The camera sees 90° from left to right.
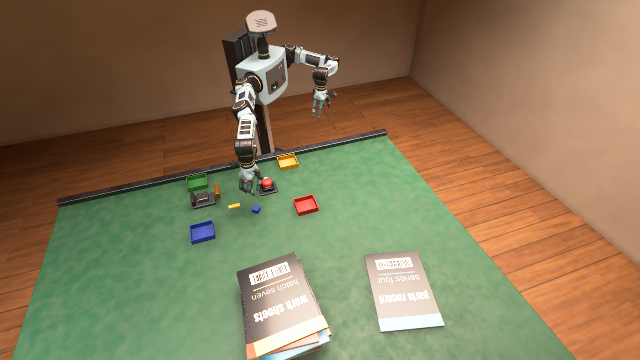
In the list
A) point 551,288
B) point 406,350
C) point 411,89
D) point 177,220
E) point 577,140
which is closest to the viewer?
point 406,350

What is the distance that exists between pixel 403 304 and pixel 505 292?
1.281 ft

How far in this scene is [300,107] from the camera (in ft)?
11.508

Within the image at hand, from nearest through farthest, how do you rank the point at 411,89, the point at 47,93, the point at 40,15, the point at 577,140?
the point at 577,140
the point at 40,15
the point at 47,93
the point at 411,89

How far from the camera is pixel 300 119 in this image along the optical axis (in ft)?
10.944

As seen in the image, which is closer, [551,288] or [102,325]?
[102,325]

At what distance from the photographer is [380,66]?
3.834 metres

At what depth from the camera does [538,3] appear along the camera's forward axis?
7.555ft

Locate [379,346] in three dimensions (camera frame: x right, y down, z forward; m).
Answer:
(0.194, 0.543, 1.039)

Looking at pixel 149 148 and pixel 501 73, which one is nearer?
pixel 501 73

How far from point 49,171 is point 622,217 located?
440.0 centimetres

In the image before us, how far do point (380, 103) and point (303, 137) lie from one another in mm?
1052

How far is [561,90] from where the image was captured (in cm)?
229.1

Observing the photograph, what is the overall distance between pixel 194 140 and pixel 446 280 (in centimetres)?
263.3

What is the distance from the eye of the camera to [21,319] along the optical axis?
1840mm

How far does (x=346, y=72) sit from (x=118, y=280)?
10.487ft

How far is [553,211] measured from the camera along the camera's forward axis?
2.420 m

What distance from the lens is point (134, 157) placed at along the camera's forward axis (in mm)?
2893

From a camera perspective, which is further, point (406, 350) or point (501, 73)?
point (501, 73)

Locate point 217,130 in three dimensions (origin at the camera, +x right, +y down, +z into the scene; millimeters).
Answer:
(-1028, -496, 3196)

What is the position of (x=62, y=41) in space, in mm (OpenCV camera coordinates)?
(-2140, -1151, 2650)

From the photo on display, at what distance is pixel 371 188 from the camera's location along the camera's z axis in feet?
5.121

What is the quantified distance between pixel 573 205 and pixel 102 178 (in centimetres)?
376.6
